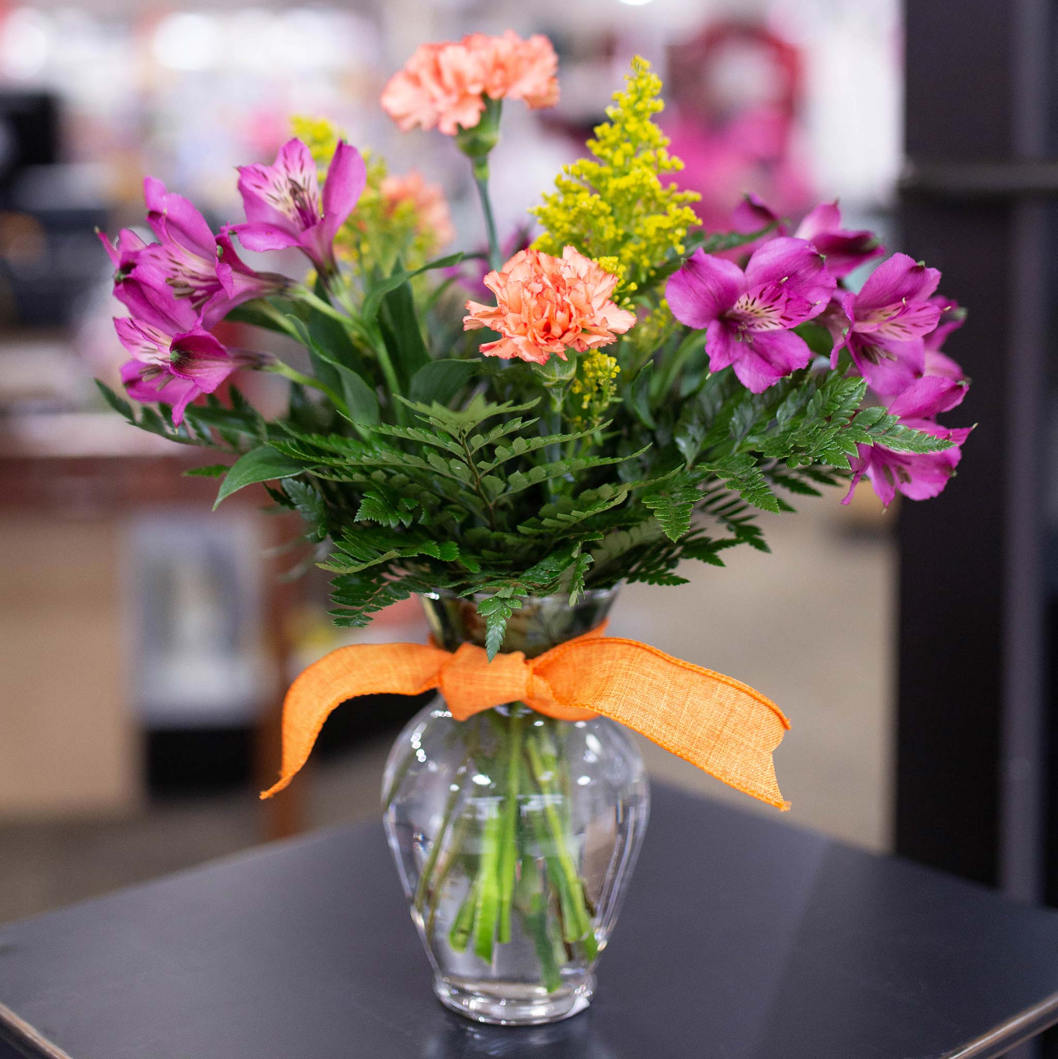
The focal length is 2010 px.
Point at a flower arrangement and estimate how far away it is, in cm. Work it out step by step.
Location: (531, 433)
Edges: (390, 85), (583, 989)
Apparent span = √((583 − 390)² + (989 − 85)²) = 924 px
Physical span ≈ 36.8 cm
Depth = focal length × physical span / apparent span = 2010 × 36.8 / 924 = 80.1 cm
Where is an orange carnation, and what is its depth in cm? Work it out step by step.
Location: (470, 80)
Edges: (381, 100), (557, 59)
Apparent span = √((557 − 381)² + (100 − 59)²) = 181 px
Physical span ≈ 7.3 cm
Depth = focal length × physical span / apparent span = 2010 × 7.3 / 181 = 81.1 cm
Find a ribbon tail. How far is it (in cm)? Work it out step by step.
Location: (674, 707)
Edges: (551, 650), (772, 754)
Apparent span = √((772 − 551)² + (754 − 650)²) = 244 px
Physical span ≈ 9.8 cm
Depth = focal length × physical span / apparent span = 2010 × 9.8 / 244 = 80.7 cm
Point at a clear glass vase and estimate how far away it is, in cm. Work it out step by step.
Location: (513, 831)
Edges: (513, 1022), (529, 599)
Apparent span = √((529 − 513)² + (1022 − 599)²) = 423 px
Physical span ≈ 17.7 cm
Depth = focal length × physical span / apparent span = 2010 × 17.7 / 423 = 84.1 cm
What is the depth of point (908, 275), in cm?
76.7
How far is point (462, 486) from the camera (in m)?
0.788
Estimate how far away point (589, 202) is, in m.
0.777
